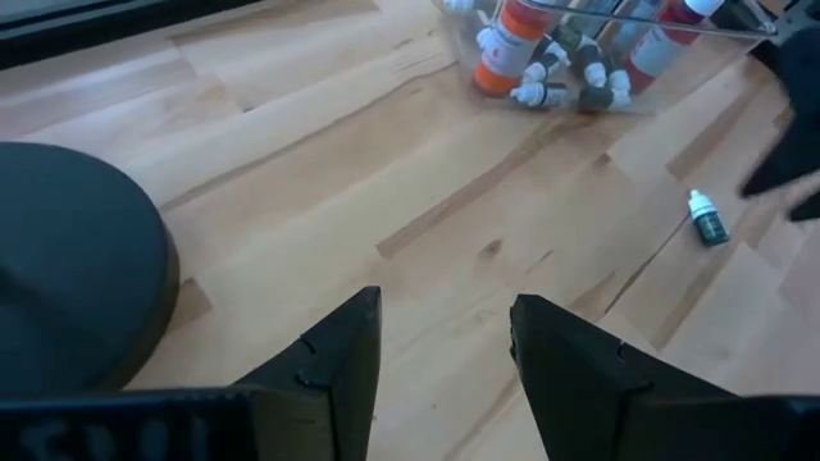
Q: Would you say the stray green bottle is less than 400 millimeters from the gripper's fingertips?
A: yes
Q: How deep is the tub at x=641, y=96 relative to the fingertips, in the gripper's pointing direction? (in mm)
A: 315
Q: Move the end effector until it points at the tub — how far in each direction, sideways and vertical? (in mm) Count left and down as positive.
A: (-204, -45)
